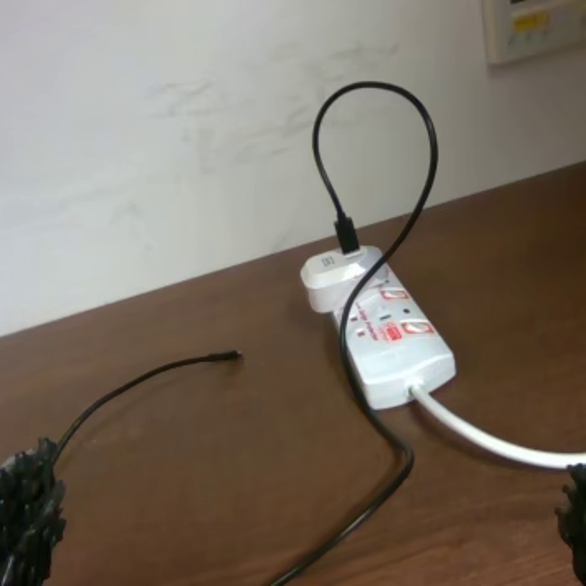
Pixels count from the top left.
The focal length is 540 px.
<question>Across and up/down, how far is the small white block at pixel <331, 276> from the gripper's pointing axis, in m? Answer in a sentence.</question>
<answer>The sideways and vertical offset from the gripper's axis to the small white block at pixel <331, 276> is 0.009m to the right and 0.100m down.</answer>
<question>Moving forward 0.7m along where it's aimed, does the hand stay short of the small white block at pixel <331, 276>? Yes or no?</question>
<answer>no</answer>
